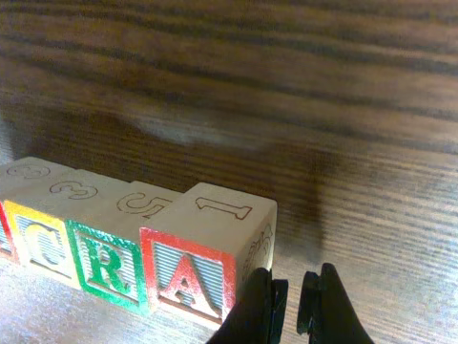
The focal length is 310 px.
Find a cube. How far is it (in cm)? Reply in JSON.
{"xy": [105, 229], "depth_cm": 9.5}
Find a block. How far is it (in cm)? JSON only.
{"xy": [206, 238], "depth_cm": 8.5}
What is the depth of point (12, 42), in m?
0.12
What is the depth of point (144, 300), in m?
0.10
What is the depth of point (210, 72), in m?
0.09
